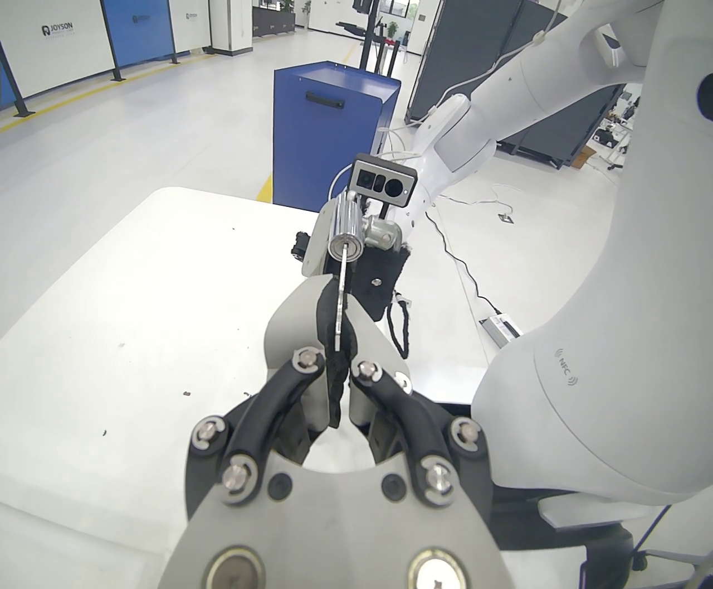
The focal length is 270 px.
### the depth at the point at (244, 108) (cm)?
about 298.1 cm

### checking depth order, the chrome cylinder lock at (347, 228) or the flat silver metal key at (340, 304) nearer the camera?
the flat silver metal key

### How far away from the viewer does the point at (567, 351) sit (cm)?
about 25.5 cm

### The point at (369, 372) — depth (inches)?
about 3.5 in

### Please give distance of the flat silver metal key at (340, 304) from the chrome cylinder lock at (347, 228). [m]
about 0.047 m

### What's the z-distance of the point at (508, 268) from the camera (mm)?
about 1839 mm

